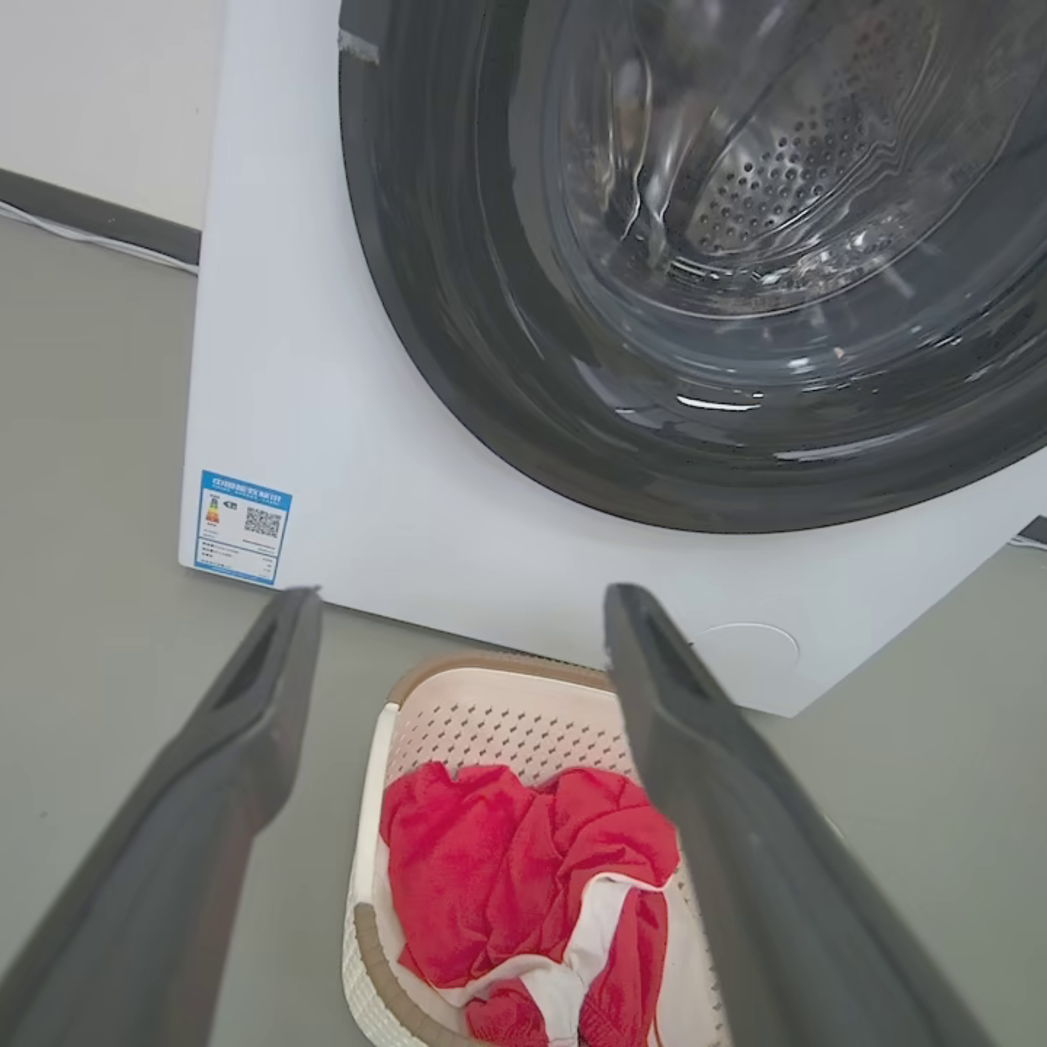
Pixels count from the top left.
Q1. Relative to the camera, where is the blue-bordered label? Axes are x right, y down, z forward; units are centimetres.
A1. [-20.8, -3.0, 62.7]

